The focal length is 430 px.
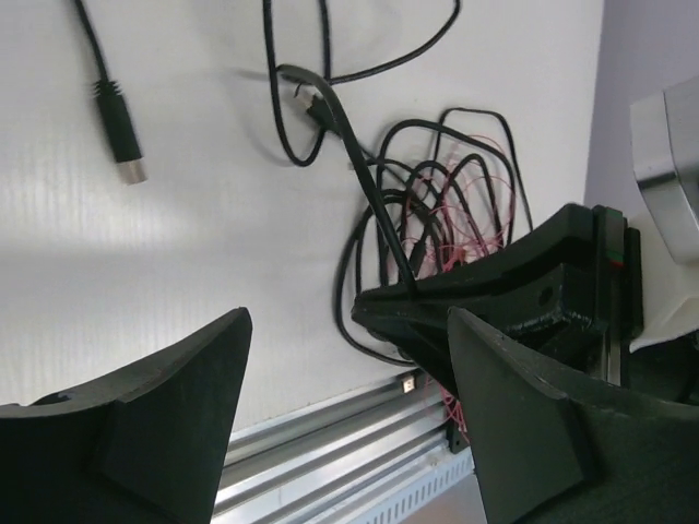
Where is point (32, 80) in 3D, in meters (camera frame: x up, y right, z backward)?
(0.091, -0.155, -0.205)

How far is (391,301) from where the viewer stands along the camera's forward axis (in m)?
0.219

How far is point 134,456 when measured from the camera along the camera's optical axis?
0.074 metres

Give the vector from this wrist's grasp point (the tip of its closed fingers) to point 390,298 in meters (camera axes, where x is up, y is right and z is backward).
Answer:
(0.002, 0.021, -0.070)

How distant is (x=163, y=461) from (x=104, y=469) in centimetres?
2.1

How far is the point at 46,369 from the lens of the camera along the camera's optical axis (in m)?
0.224

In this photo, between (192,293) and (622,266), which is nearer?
(622,266)

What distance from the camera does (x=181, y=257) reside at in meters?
0.264

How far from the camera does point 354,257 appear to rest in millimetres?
359

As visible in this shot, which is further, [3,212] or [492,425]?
[3,212]

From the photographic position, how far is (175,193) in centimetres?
25.7

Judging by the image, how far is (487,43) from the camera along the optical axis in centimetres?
45.0

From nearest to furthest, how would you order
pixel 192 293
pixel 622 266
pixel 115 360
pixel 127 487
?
pixel 127 487, pixel 622 266, pixel 115 360, pixel 192 293

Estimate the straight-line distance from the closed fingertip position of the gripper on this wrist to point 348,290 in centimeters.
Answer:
21.1

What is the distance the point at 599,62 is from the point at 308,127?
630mm

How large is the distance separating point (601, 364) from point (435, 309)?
0.075 meters

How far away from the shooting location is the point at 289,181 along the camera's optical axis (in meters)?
0.309

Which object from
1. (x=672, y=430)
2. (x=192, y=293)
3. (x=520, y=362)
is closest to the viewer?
(x=672, y=430)

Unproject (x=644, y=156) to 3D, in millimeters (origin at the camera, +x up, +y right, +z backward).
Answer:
(34, 89, -129)

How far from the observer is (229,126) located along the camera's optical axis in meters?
0.274

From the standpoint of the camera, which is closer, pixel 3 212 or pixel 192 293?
pixel 3 212

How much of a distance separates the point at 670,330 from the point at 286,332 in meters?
0.239

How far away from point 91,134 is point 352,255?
7.92 inches

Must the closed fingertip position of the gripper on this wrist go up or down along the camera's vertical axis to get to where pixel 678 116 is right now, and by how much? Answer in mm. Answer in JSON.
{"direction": "up", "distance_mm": 62}

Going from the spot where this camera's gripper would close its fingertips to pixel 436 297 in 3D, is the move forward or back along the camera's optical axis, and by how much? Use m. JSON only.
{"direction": "forward", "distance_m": 0.058}

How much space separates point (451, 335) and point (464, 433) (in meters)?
0.400

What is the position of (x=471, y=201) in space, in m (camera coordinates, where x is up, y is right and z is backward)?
(0.073, 0.129, -0.464)
